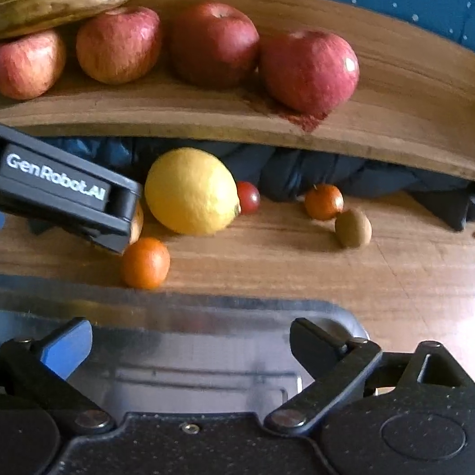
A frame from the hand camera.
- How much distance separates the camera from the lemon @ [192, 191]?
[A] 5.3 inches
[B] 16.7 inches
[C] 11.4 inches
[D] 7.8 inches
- [D] 7.8 inches
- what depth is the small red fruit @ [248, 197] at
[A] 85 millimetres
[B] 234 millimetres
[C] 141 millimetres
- [B] 234 millimetres
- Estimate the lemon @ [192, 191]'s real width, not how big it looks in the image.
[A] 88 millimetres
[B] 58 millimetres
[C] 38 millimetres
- [B] 58 millimetres
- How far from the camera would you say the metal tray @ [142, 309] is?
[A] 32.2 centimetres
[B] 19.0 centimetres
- [B] 19.0 centimetres
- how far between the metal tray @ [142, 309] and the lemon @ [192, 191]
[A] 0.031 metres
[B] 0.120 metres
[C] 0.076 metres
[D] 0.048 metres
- [C] 0.076 metres
